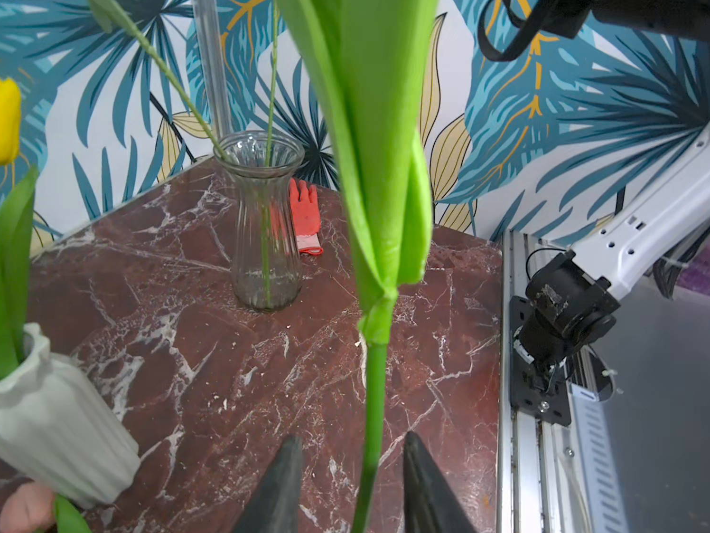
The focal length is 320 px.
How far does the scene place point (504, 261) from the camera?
0.64 m

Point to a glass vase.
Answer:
(265,222)

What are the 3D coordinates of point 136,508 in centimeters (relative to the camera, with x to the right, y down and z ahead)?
(-20.4, 21.1, 29.5)

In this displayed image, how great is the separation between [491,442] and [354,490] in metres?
0.17

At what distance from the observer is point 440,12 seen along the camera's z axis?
54.5 cm

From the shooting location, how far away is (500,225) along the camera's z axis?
28.56 inches

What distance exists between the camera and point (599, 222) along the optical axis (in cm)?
65.2

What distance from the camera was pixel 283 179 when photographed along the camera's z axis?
1.167 ft

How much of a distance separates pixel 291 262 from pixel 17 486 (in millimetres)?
337

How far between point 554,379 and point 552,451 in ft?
0.30

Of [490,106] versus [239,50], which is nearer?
[490,106]

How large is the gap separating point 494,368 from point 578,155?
420mm

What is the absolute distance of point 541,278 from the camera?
40.1 centimetres

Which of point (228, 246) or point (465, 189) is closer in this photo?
point (228, 246)

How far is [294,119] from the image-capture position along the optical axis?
2.485ft

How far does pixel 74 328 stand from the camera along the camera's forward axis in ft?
1.35

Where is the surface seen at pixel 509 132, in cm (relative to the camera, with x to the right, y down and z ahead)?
(29.5, -24.1, 61.5)
